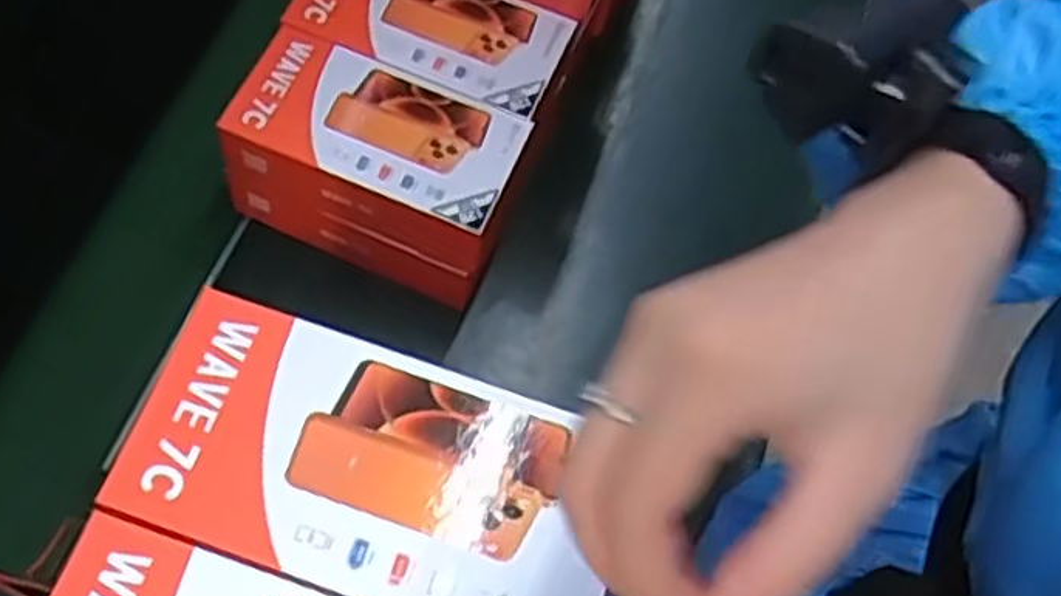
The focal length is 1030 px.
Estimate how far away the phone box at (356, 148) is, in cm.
66.7
